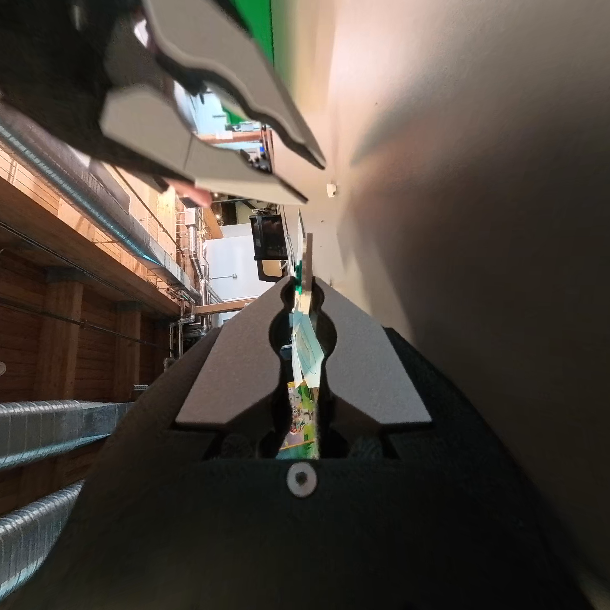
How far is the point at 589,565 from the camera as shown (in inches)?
1.78

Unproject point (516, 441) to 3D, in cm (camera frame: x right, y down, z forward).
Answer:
(4.7, 3.0, 5.7)

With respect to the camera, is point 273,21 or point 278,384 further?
point 273,21

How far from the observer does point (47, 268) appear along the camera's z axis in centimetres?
296.7

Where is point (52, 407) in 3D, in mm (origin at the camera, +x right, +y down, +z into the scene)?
(-2136, 868, 2169)

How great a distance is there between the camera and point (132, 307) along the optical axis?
420.3 centimetres

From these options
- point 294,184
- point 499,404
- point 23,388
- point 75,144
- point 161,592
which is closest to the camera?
point 161,592

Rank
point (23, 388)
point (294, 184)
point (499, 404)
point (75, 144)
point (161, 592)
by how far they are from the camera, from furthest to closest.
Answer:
point (23, 388), point (294, 184), point (75, 144), point (499, 404), point (161, 592)

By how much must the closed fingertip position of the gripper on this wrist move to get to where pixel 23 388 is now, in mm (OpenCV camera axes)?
(-2802, 850, 2400)

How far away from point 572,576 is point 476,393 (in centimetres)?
3.4

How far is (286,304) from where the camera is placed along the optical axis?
0.358ft

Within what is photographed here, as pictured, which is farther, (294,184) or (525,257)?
(294,184)

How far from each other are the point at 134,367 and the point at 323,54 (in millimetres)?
4713

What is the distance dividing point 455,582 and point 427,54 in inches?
4.43

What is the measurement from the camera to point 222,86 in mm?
126

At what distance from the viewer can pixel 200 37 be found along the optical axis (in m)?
0.109

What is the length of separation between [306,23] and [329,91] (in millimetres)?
82

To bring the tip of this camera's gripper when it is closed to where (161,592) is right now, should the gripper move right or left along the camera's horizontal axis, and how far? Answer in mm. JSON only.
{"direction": "left", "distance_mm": 21}

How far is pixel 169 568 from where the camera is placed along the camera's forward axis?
0.131ft

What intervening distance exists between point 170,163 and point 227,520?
0.463 ft

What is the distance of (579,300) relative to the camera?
4.1cm

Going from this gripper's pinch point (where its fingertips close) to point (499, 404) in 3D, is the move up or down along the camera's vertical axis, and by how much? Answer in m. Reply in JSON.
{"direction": "down", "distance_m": 0.039}

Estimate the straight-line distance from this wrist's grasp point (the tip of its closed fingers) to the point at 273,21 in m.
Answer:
0.462

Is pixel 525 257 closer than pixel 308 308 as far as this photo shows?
Yes

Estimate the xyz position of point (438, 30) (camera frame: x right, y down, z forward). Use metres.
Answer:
(0.033, -0.067, 0.063)

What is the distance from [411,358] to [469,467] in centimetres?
3.3

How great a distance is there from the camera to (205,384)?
0.241ft
